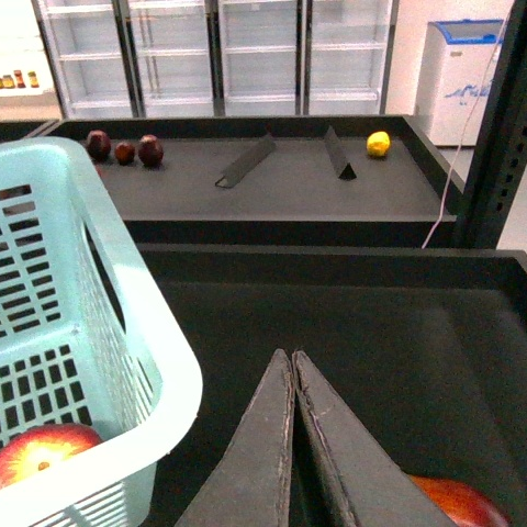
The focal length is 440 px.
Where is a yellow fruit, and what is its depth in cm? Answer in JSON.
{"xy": [377, 144], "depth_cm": 127.3}
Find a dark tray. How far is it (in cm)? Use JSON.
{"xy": [396, 331], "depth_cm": 70.3}
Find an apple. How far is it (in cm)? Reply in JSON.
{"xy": [35, 452], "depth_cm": 28.2}
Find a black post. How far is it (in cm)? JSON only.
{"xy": [517, 110], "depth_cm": 64.3}
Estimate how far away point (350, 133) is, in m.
1.44
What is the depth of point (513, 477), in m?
0.49
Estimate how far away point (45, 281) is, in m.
0.40
